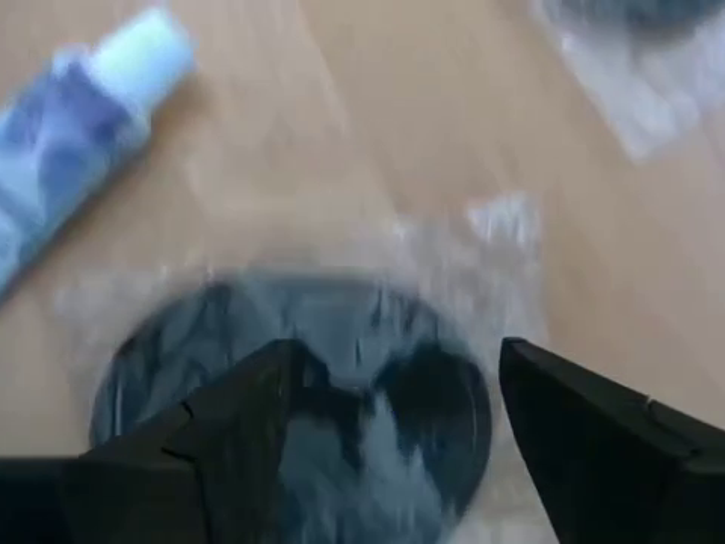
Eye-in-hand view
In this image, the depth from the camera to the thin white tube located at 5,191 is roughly 106 millimetres.
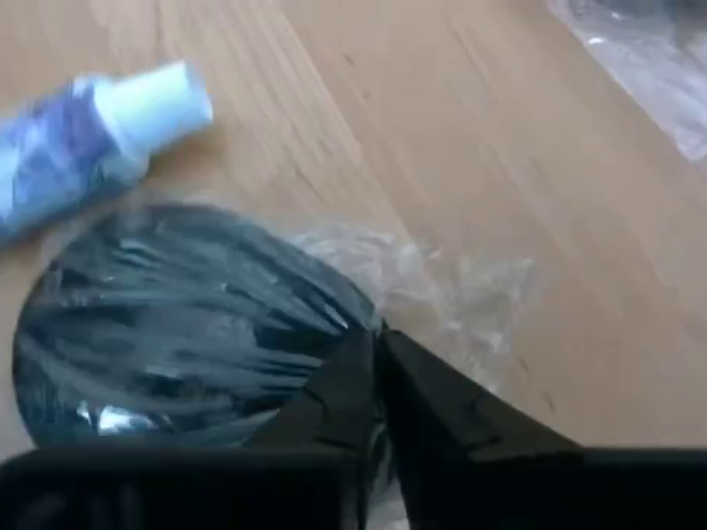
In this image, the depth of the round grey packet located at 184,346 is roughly 100 millimetres.
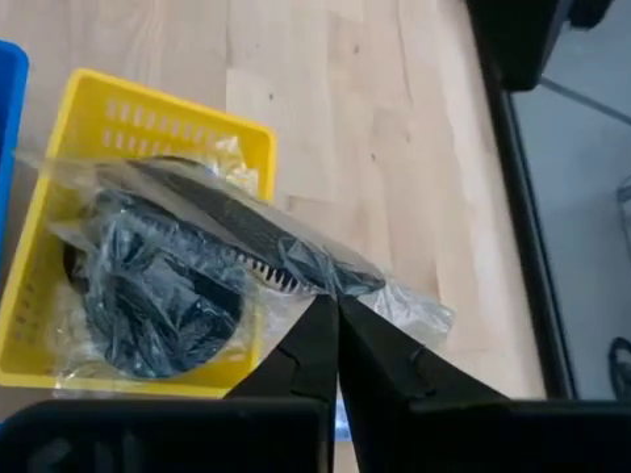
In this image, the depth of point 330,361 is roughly 70 millimetres.
